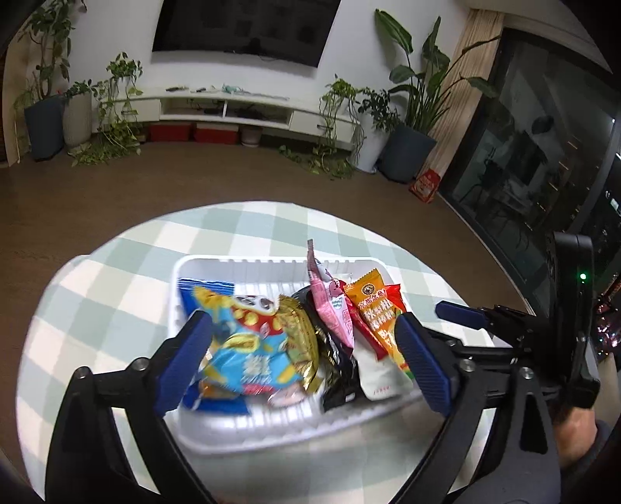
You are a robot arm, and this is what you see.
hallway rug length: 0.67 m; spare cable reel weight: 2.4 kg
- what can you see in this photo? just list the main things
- snack packets, white tray, round table, potted plants, tv, white cabinet, gripper, a hand
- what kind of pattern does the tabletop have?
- it has a pale green and white checked pattern.
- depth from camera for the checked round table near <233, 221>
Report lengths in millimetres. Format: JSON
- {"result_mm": 346}
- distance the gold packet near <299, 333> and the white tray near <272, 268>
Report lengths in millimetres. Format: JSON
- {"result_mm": 105}
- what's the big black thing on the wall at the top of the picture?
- a tv
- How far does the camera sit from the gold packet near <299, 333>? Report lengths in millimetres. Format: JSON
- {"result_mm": 188}
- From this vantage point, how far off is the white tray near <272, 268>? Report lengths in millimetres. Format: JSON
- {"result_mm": 275}
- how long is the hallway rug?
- 0.67 m
